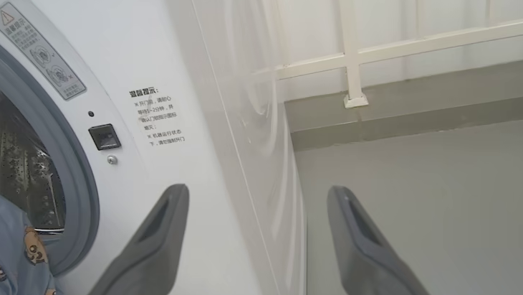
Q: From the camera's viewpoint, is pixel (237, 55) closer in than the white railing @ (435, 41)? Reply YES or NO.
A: YES
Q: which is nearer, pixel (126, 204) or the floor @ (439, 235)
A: It looks like pixel (126, 204) is nearer.
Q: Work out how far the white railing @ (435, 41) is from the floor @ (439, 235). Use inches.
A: Best guess: 25.4in.
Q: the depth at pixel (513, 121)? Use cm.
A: The camera is 102.0cm from pixel (513, 121).
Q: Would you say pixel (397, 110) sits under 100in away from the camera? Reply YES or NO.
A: YES
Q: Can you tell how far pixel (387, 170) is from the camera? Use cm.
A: The camera is 96.5cm from pixel (387, 170).
